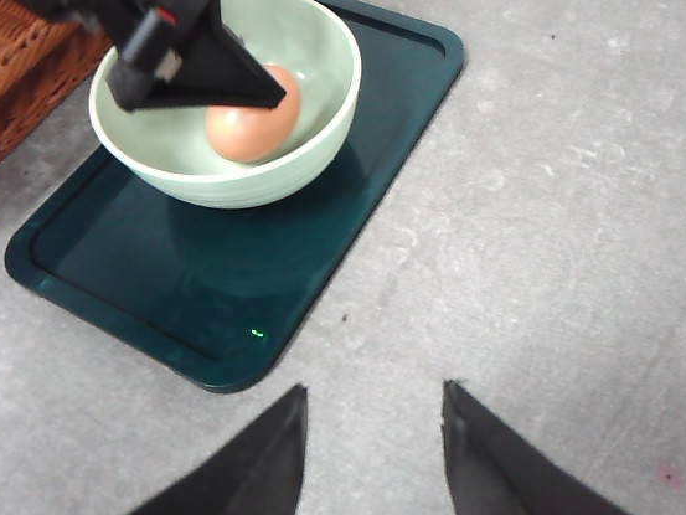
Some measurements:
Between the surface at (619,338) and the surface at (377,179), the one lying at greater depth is the surface at (377,179).
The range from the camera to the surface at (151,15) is 21 cm.
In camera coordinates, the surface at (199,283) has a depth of 29 cm.
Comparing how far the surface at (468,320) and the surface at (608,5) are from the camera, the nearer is the surface at (468,320).
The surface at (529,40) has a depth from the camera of 37 cm.
